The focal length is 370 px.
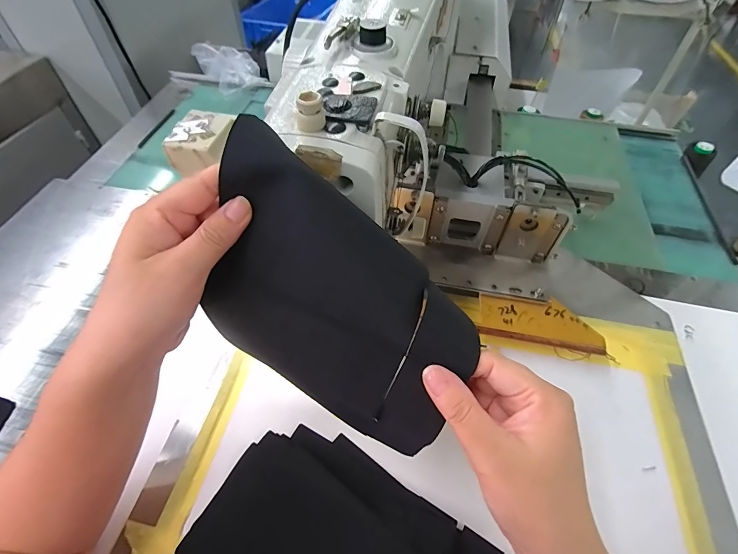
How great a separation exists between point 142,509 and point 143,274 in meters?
0.27

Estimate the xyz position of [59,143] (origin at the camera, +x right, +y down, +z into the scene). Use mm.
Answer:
(-789, -341, 952)

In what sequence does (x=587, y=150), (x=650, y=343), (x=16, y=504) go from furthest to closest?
(x=587, y=150) > (x=650, y=343) > (x=16, y=504)

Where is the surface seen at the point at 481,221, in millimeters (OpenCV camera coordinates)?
(136, -66, 449)

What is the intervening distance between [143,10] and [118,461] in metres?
1.14

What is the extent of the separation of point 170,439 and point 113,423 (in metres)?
0.16

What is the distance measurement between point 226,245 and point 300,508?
0.27 m

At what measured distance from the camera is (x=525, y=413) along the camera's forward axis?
196mm

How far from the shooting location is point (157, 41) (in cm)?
104.6

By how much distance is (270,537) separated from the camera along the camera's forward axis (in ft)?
1.09

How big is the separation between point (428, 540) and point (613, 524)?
0.581 feet

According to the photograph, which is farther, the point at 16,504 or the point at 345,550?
the point at 345,550

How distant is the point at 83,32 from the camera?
961 mm

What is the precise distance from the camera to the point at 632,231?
0.55 m

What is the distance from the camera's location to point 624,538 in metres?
0.34

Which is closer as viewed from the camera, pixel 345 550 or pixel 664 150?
pixel 345 550

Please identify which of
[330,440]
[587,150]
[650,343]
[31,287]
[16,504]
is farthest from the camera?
[587,150]

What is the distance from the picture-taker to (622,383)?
41.8 centimetres

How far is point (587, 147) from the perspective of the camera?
0.68 metres

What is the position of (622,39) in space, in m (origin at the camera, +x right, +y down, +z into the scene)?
(0.510, -0.480, 0.752)

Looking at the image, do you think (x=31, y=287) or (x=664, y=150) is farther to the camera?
(x=664, y=150)

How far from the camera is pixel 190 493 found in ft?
1.14

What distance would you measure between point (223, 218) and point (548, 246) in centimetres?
38.5
